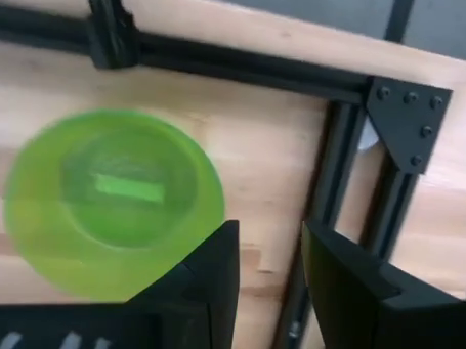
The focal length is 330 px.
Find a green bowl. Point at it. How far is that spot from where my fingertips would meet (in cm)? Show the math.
Where the fingertips would meet: pixel (276, 233), depth ~ 10.9 cm
Green bowl: pixel (113, 207), depth ~ 23.4 cm
Ahead = object depth - fingertip depth = 23.4 - 10.9 = 12.5 cm
Right of the fingertips ~ -10.3 cm
Down from the fingertips ~ 0.3 cm
Distance = sqrt(ahead**2 + right**2 + down**2) = sqrt(12.5**2 + (-10.3)**2 + 0.3**2) = 16.2 cm
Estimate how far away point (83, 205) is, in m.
0.230
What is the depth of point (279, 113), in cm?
23.6
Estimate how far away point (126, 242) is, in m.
0.243
